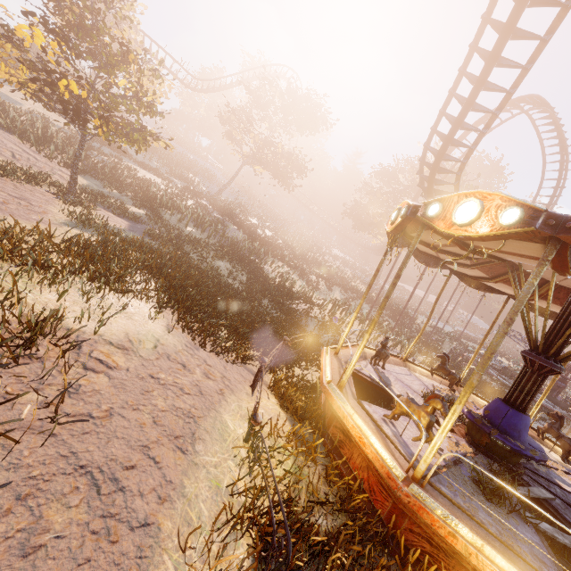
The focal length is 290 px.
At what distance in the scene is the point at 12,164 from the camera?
38.9ft

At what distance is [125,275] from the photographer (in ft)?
20.1

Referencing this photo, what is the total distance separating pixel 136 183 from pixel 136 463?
20.7 m

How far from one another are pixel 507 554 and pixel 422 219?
14.1ft

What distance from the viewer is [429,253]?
7883 mm

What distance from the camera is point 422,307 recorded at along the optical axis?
57.6 metres

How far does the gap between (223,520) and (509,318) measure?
397 centimetres

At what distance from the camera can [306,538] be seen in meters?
3.36

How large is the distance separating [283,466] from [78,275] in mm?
5081

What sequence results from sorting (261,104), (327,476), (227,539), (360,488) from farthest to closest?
(261,104), (327,476), (360,488), (227,539)

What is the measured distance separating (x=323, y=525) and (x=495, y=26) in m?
14.7

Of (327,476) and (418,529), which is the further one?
(327,476)

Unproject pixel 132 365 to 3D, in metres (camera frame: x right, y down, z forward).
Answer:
(-2.29, 1.20, 4.28)

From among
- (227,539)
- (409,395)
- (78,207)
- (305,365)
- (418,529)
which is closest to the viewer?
(227,539)

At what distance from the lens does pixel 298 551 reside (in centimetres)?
336

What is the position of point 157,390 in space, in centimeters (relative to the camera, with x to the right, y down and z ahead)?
(-181, 149, 405)

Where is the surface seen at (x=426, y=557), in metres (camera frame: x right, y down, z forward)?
(1.75, 3.37, 3.54)

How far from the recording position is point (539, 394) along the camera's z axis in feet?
61.2

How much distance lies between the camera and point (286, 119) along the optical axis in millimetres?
29828

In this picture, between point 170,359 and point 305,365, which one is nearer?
point 170,359

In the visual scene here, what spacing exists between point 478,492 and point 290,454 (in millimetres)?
2835

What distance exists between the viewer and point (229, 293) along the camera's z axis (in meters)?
11.0

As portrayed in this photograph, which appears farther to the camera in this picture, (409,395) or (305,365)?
(305,365)
